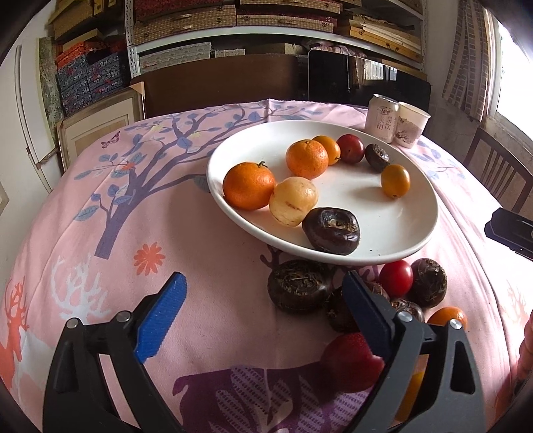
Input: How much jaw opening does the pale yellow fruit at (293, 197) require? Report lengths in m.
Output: about 0.039 m
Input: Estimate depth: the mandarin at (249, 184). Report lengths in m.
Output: about 0.158 m
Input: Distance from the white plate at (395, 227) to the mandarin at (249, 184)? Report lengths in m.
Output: about 0.144 m
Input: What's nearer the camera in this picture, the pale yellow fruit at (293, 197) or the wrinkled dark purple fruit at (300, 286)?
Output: the wrinkled dark purple fruit
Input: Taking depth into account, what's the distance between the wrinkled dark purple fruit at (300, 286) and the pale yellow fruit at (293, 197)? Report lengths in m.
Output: about 0.062 m
